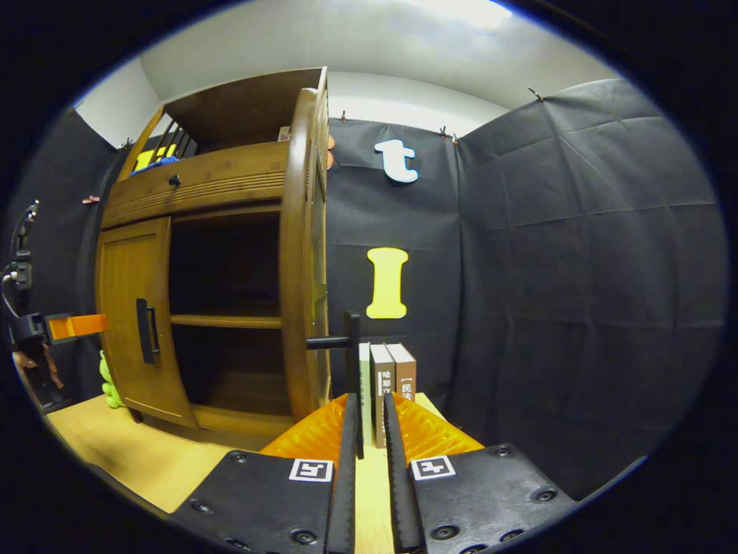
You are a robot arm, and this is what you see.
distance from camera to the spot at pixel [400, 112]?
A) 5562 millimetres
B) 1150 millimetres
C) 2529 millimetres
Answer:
B
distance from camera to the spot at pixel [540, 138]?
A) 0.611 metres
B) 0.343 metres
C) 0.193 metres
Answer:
A
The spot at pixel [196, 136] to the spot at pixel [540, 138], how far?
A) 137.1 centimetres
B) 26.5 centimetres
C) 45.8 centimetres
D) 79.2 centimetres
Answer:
A
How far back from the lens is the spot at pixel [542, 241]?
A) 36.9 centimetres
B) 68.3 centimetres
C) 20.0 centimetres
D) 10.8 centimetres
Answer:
B
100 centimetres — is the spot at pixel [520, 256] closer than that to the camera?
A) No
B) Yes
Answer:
B
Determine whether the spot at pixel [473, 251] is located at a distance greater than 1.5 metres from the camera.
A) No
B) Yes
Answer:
A
